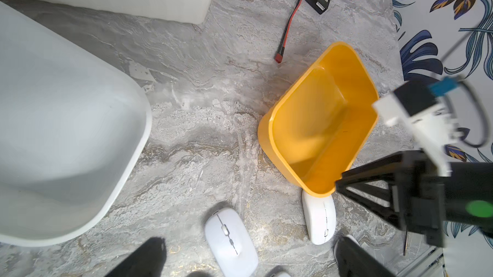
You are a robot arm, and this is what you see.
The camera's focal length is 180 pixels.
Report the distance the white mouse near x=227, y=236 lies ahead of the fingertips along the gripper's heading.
11.9 cm
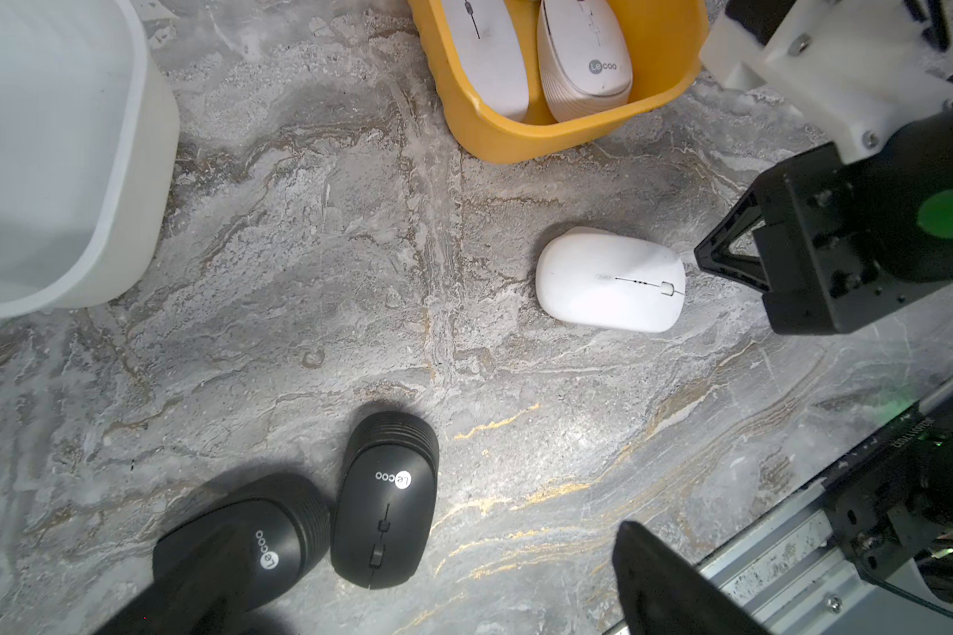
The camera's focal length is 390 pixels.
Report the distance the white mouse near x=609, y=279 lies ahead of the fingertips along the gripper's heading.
18.1 cm
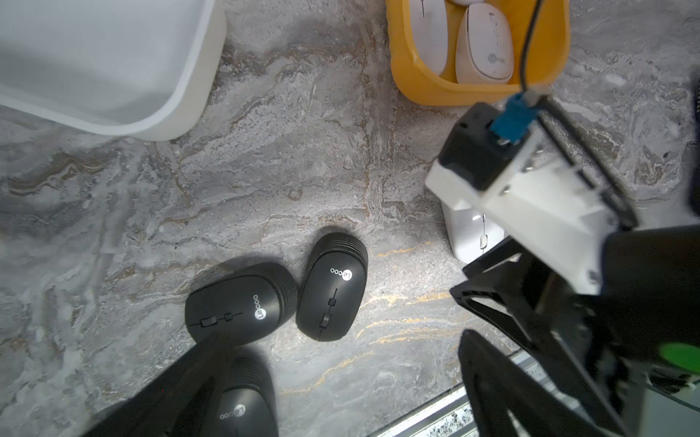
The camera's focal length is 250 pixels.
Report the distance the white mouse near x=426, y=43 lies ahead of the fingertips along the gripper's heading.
22.9 cm
